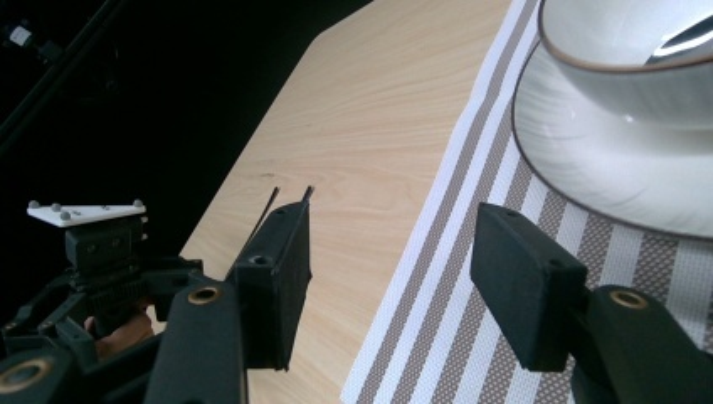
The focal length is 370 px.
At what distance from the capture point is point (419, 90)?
1.120ft

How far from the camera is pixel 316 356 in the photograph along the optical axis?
0.832ft

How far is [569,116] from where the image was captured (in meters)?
0.192

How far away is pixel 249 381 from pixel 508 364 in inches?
8.41

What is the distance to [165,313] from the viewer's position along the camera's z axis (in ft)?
1.081

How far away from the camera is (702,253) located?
0.445ft

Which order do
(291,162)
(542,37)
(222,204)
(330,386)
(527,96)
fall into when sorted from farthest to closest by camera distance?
1. (222,204)
2. (291,162)
3. (330,386)
4. (527,96)
5. (542,37)

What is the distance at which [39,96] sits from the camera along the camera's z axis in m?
0.910

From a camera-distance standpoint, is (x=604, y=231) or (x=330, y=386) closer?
(x=604, y=231)

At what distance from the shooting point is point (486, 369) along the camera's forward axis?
16.9cm

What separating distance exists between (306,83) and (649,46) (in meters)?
0.511

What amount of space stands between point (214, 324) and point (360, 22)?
0.602 m

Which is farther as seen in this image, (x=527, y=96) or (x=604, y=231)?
(x=527, y=96)

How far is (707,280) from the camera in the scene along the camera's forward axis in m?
0.131

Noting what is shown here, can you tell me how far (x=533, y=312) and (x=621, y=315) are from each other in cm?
1.6

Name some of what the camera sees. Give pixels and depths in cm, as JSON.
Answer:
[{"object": "plate", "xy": [606, 169], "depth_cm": 16.8}]

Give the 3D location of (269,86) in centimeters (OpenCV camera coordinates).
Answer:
(-30.6, -40.9, 129.9)

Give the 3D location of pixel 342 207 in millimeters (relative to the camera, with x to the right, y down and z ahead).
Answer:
(-12, 6, 330)
